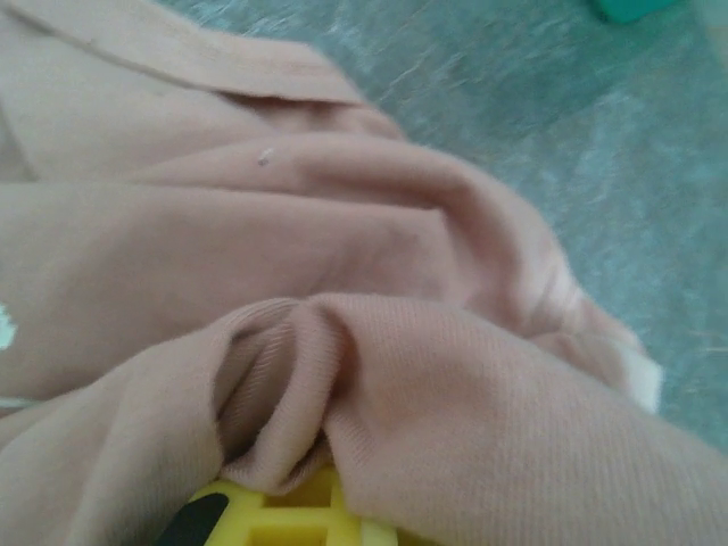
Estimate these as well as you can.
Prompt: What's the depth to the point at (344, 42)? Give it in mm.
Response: 212 mm.

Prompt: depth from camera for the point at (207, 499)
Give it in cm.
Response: Estimated at 6.5 cm.

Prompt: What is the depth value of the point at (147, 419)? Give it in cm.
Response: Roughly 6.8 cm.

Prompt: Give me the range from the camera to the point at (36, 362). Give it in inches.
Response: I'd estimate 4.1 in.

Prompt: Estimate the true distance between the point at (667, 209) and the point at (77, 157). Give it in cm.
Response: I get 34.5 cm.

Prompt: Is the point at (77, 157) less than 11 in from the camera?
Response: yes

